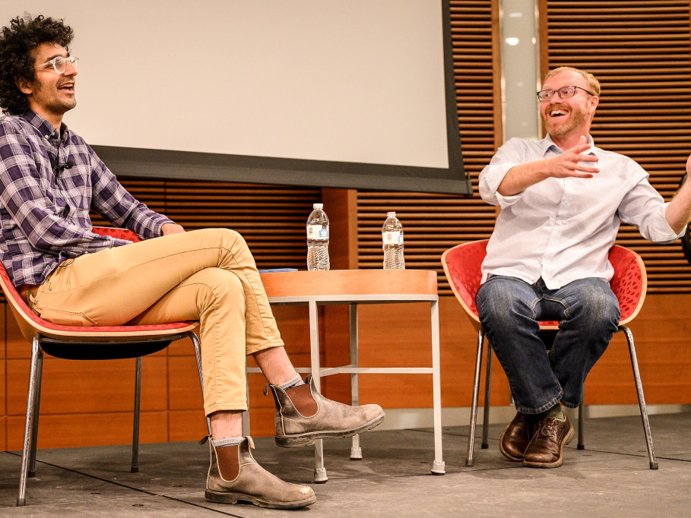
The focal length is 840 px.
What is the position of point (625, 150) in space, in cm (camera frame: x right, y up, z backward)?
(152, 59, -453)

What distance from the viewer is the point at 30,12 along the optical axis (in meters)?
3.23

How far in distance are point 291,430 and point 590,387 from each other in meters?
2.61

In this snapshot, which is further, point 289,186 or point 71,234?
point 289,186

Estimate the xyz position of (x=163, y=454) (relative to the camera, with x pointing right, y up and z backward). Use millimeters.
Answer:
(-732, -786, -3355)

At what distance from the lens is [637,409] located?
4471mm

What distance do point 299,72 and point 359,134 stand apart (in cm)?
38

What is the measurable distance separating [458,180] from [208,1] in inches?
54.3

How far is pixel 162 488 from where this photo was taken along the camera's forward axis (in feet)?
7.99

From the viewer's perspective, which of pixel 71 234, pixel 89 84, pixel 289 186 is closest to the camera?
pixel 71 234

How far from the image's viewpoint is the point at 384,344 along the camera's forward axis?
13.8ft

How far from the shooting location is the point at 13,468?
303 centimetres

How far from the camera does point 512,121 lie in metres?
4.43

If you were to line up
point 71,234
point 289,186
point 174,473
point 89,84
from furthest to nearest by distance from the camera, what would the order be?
1. point 289,186
2. point 89,84
3. point 174,473
4. point 71,234

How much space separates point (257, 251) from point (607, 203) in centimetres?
191

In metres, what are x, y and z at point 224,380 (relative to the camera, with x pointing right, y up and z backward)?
(-0.31, -0.31, -2.15)

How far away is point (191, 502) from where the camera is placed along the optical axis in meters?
2.18

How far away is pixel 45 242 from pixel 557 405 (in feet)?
5.65

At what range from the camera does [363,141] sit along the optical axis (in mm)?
3785

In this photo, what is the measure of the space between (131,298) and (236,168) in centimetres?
132

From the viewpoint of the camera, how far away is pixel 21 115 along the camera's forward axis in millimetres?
2599

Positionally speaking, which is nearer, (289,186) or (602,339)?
(602,339)

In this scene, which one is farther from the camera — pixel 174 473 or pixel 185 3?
pixel 185 3
